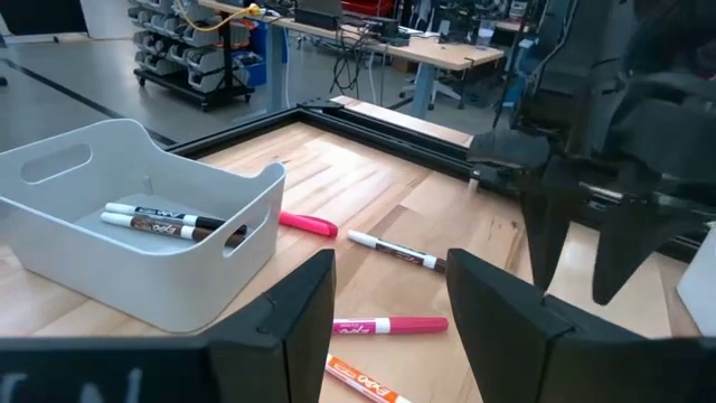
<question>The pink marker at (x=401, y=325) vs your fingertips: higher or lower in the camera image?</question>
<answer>lower</answer>
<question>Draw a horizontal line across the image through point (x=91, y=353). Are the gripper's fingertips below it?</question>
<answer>no</answer>
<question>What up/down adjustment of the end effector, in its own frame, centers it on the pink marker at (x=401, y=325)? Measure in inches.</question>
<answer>down: 4.8 in</answer>
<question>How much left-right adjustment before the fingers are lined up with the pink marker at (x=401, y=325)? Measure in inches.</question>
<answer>right: 0.8 in</answer>
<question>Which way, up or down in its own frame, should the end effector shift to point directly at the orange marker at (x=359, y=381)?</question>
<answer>down</answer>
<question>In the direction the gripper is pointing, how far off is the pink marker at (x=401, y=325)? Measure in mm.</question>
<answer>around 129 mm</answer>
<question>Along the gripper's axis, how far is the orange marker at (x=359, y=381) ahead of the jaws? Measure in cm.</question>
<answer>around 8.6 cm</answer>
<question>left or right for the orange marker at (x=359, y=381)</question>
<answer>left</answer>
